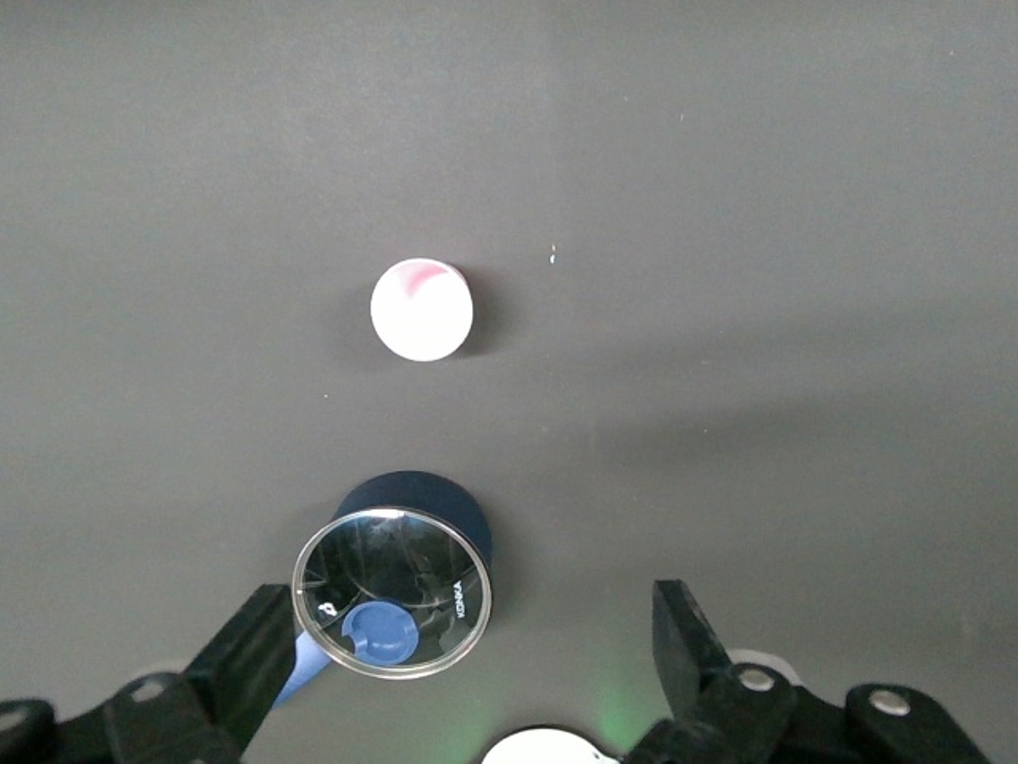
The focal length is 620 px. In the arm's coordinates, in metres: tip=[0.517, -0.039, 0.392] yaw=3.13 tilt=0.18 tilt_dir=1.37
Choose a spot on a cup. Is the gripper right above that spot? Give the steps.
Cup: at (422, 309)
Spot straight below the gripper: (517, 342)
Error right in the image ≈ -0.069 m
Error up in the image ≈ 0.040 m
Image right, in the arm's axes = (cos(yaw), sin(yaw)) = (cos(3.13), sin(3.13)) = (-1.000, 0.012)
Image up, in the arm's axes = (-sin(yaw), cos(yaw)) = (-0.012, -1.000)
Move = error right * image right + error up * image up = -0.069 * (-1.000, 0.012) + 0.040 * (-0.012, -1.000) = (0.069, -0.041) m
Target = tip + move = (0.517, -0.039) + (0.069, -0.041) = (0.586, -0.080) m
Length of the move = sqrt(0.069^2 + (-0.041)^2) = 0.080 m
Lined up (within 0.02 m)? 0.080 >= 0.02, so no
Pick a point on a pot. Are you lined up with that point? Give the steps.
Pot: at (393, 592)
Spot straight below the gripper: (517, 342)
Error right in the image ≈ -0.104 m
Error up in the image ≈ -0.192 m
Image right, in the arm's axes = (cos(yaw), sin(yaw)) = (cos(3.13), sin(3.13)) = (-1.000, 0.012)
Image up, in the arm's axes = (-sin(yaw), cos(yaw)) = (-0.012, -1.000)
Move = error right * image right + error up * image up = -0.104 * (-1.000, 0.012) + (-0.192) * (-0.012, -1.000) = (0.106, 0.191) m
Target = tip + move = (0.517, -0.039) + (0.106, 0.191) = (0.623, 0.152) m
Length of the move = sqrt(0.106^2 + 0.191^2) = 0.218 m
Lined up (within 0.02 m)? 0.218 >= 0.02, so no
